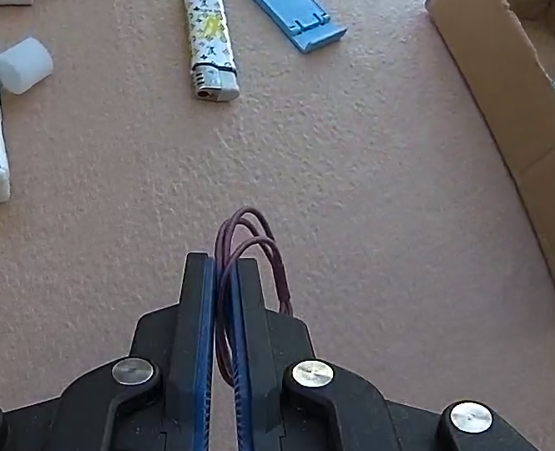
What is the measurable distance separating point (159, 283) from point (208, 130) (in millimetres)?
81

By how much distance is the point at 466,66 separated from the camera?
324mm

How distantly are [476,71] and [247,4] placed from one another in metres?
0.159

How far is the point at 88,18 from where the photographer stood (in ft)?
0.807

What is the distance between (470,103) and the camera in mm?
324

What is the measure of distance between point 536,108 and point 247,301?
0.824 feet

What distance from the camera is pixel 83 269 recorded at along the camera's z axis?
20.1 cm

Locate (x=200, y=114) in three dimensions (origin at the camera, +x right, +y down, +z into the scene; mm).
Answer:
(-38, -54, 248)

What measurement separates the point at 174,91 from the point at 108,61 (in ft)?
0.126

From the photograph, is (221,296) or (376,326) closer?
(221,296)

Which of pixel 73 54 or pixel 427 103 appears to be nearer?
pixel 73 54

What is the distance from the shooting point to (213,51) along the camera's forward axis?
0.830 ft

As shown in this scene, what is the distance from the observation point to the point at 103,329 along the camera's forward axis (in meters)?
0.195

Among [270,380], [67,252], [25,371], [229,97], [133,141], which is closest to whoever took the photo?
[270,380]

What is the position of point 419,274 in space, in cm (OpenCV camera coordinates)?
(7.3, 2.7, 25.8)

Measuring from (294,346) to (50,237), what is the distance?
147 mm

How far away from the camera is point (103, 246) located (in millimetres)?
207

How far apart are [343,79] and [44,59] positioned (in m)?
0.168

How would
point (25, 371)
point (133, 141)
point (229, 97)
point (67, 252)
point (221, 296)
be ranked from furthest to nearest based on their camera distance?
point (229, 97), point (133, 141), point (67, 252), point (25, 371), point (221, 296)

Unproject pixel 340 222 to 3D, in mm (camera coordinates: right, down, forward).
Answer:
(31, -1, 253)

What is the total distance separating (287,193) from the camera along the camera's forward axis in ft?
0.816

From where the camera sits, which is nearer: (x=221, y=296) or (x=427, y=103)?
(x=221, y=296)

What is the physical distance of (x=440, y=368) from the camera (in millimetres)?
241
